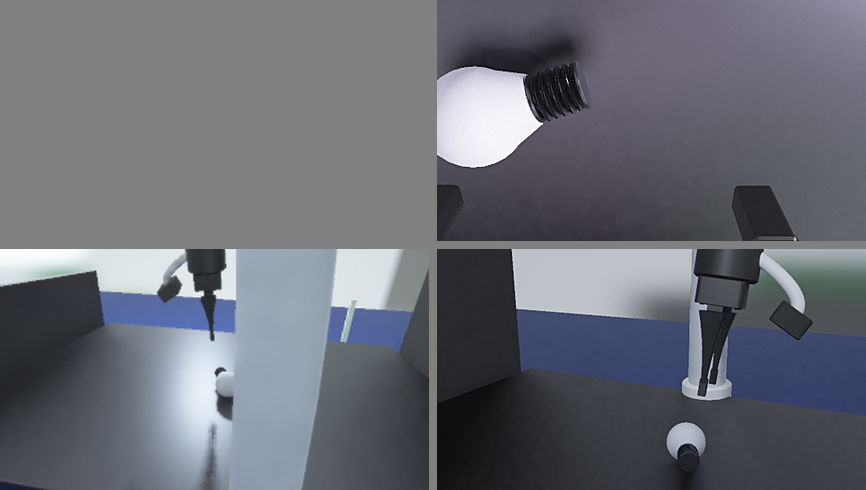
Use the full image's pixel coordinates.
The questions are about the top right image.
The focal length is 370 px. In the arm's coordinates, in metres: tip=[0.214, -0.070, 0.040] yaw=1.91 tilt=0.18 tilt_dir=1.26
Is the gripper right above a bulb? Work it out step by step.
Bulb: at (496, 110)
Where the gripper would land: (583, 28)
Gap right in the picture ~ -0.042 m
Gap up in the picture ~ -0.019 m
Picture right, in the arm's axes = (cos(yaw), sin(yaw)) = (cos(1.91), sin(1.91)) = (-0.333, 0.943)
Picture up, in the arm's axes = (-sin(yaw), cos(yaw)) = (-0.943, -0.333)
Move = gap right * picture right + gap up * picture up = -0.042 * (-0.333, 0.943) + (-0.019) * (-0.943, -0.333) = (0.032, -0.033) m
Goal = tip + move = (0.214, -0.070) + (0.032, -0.033) = (0.246, -0.103) m
Distance to move = sqrt(0.032**2 + (-0.033)**2) = 0.046 m
Lined up (within 0.02 m)? 0.046 >= 0.02, so no
